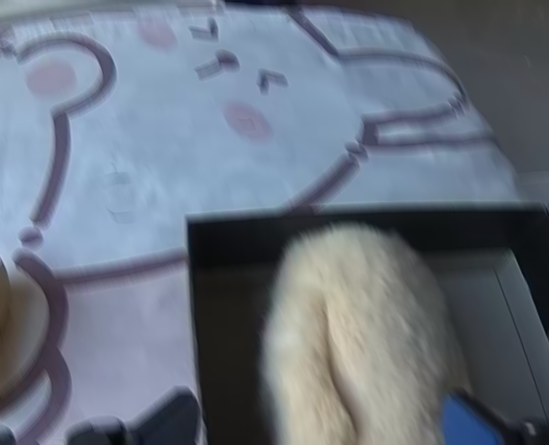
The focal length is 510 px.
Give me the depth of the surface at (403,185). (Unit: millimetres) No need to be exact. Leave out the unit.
353
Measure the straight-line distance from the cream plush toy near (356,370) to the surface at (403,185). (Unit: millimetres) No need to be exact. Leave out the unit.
192
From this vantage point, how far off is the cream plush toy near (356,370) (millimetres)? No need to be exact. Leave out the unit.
192
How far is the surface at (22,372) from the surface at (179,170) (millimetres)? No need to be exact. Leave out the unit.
165
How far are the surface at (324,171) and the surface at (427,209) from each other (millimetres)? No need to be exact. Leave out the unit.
112
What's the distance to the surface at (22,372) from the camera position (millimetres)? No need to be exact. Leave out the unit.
247
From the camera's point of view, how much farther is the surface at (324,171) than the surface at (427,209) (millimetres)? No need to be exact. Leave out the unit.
99
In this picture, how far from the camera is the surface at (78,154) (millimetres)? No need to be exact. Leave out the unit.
345
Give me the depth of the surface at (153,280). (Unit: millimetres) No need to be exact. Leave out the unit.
289
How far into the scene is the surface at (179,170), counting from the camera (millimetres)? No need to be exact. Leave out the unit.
341
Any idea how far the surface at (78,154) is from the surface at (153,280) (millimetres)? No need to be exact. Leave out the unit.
121
